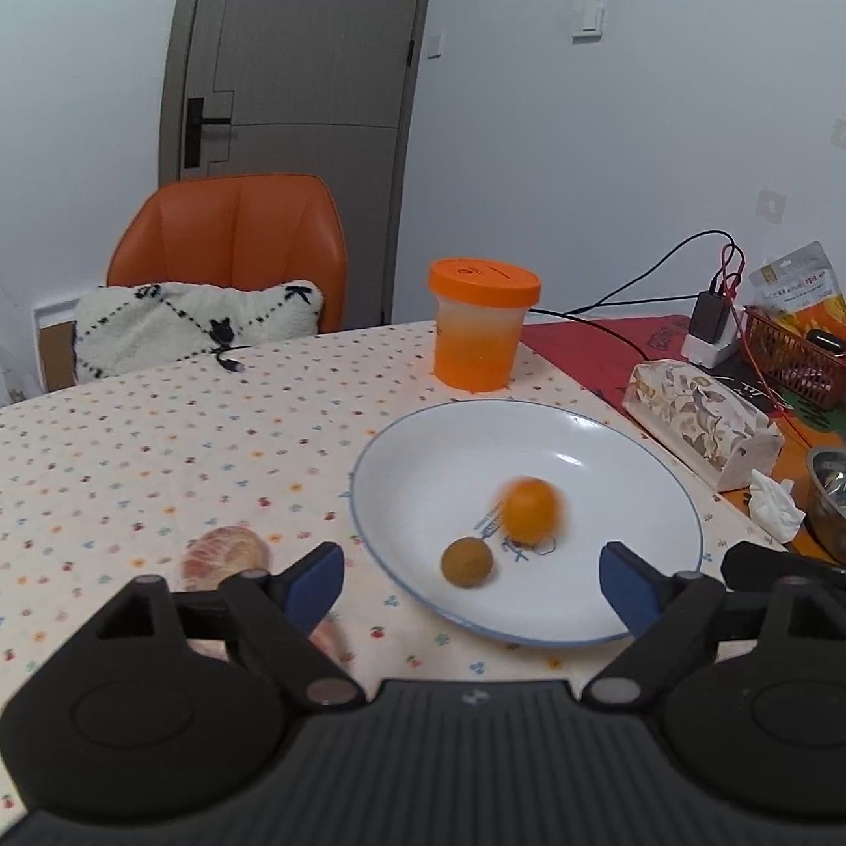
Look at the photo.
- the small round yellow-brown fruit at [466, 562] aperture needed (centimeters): 2.8
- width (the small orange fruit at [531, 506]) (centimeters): 3.6
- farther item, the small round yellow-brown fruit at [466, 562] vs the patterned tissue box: patterned tissue box
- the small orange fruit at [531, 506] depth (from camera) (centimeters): 27.4
